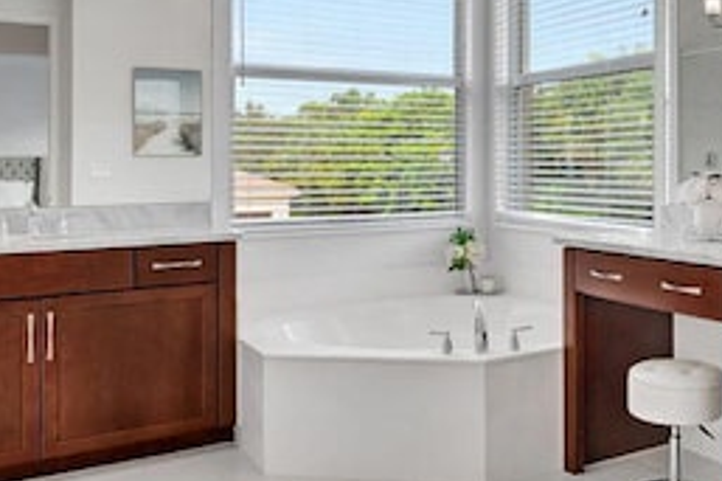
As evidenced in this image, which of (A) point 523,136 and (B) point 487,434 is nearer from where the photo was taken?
(B) point 487,434

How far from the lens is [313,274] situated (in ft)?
14.2

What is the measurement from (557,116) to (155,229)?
1906 mm

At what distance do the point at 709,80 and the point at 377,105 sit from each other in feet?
6.16

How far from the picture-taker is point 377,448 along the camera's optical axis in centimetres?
332

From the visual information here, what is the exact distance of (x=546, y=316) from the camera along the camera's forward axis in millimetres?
3986

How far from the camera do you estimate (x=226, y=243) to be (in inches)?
150

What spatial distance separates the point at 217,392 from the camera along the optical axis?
3.83m

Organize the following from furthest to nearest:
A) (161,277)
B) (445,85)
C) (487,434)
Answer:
1. (445,85)
2. (161,277)
3. (487,434)

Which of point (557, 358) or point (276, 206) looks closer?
point (557, 358)

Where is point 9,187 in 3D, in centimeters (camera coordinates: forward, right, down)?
(387, -136, -23)

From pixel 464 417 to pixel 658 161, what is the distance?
50.7 inches

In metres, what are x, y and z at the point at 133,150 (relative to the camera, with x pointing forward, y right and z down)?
(4.04, -0.94, -0.41)

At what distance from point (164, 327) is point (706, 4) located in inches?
99.0

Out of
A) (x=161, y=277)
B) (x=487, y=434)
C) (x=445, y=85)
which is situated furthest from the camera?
(x=445, y=85)

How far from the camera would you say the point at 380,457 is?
10.9 ft

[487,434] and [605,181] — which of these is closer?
[487,434]

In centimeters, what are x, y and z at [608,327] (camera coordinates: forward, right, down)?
(324, 97, 34)

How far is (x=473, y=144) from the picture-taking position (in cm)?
461

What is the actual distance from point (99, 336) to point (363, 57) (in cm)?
180

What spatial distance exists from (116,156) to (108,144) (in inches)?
2.3

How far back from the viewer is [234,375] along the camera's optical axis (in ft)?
12.7

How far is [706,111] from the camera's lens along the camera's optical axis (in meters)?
3.08
